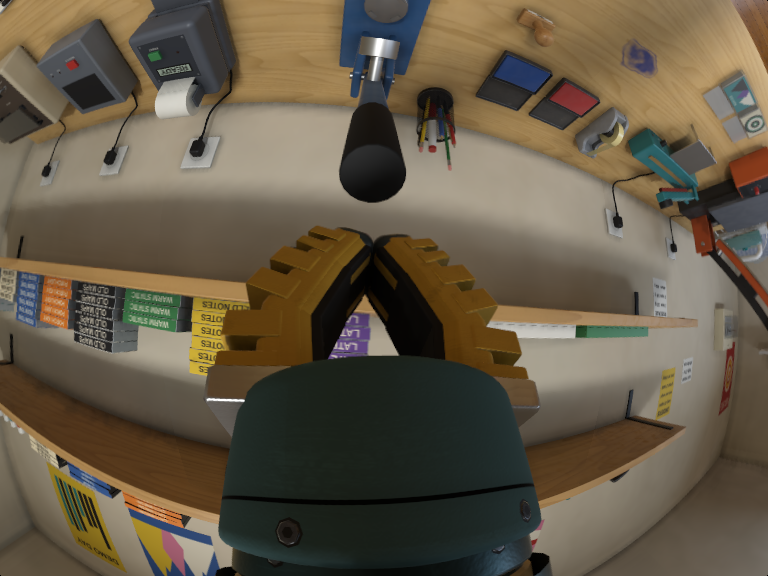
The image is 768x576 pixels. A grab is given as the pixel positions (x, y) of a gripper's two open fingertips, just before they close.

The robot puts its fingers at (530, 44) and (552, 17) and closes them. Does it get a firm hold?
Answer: Yes

